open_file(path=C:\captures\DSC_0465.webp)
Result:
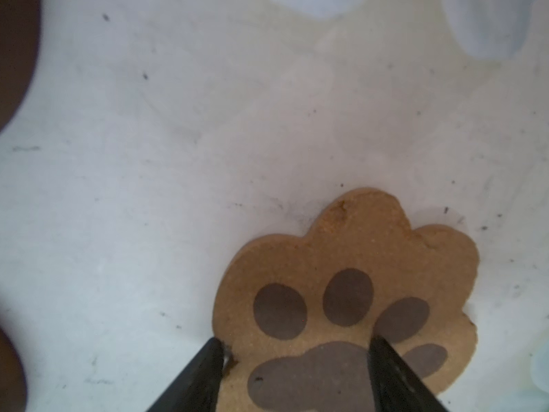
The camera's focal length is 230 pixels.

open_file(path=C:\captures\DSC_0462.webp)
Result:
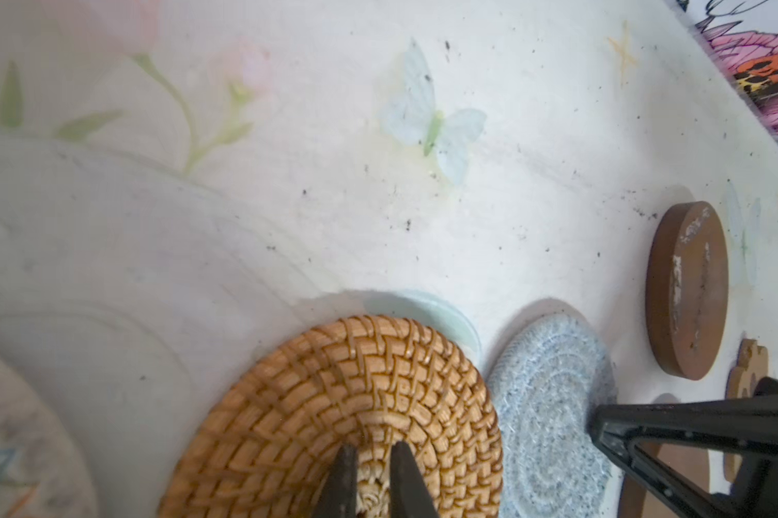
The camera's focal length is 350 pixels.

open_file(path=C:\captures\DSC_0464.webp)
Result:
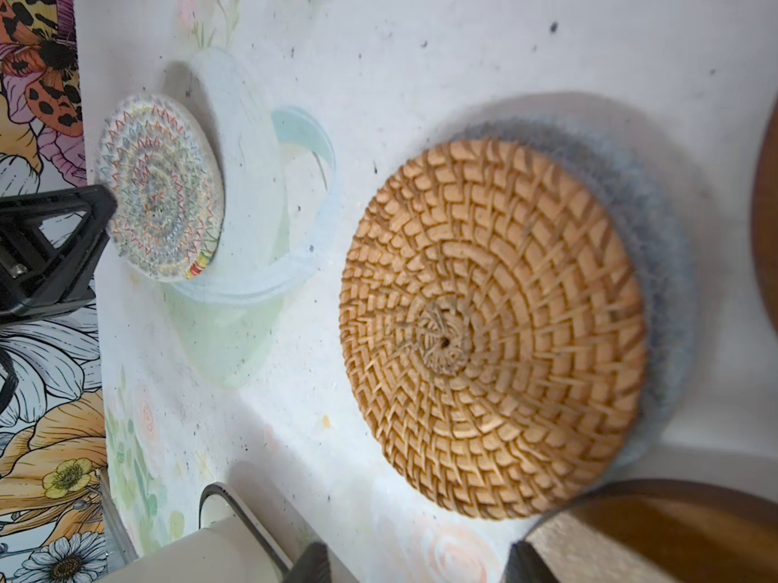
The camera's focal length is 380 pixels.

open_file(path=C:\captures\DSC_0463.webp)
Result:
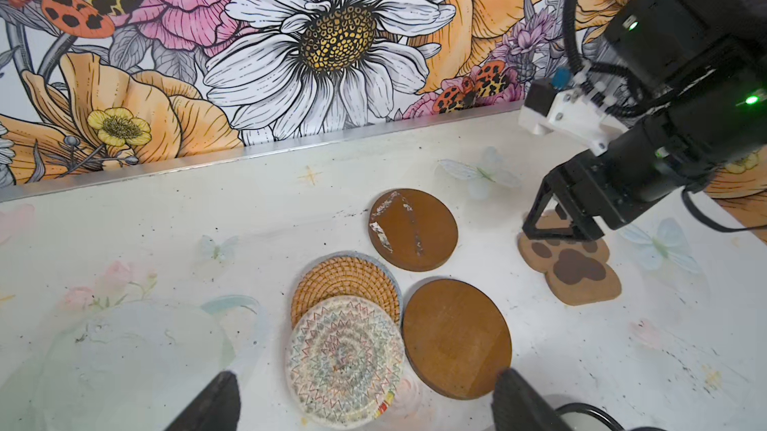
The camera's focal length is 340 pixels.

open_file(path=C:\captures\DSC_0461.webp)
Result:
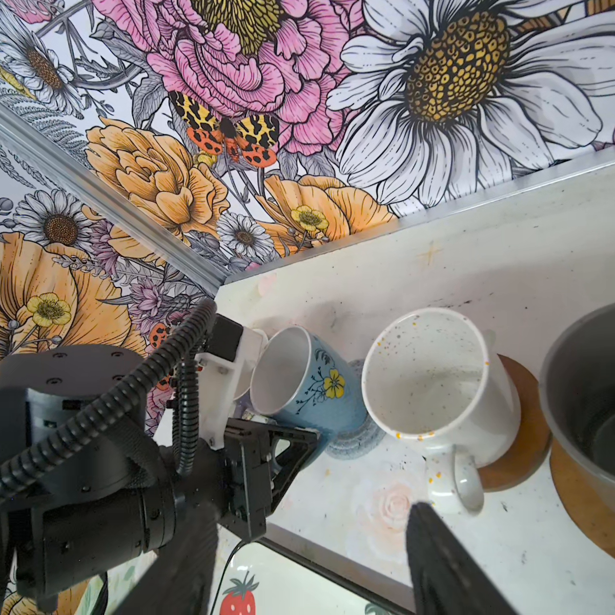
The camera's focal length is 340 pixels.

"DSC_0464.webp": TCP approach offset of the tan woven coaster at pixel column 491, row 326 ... 3.7 cm
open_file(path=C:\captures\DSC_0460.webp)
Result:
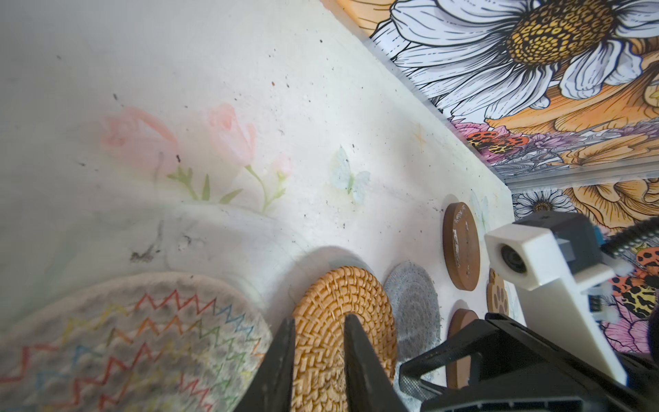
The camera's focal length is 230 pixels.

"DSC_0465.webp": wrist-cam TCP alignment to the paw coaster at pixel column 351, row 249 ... Right: 2.1 cm, up: 4.1 cm
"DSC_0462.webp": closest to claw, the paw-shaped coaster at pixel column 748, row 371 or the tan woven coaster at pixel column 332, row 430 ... The tan woven coaster
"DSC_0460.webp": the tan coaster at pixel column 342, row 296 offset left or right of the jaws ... Right: 1.4 cm
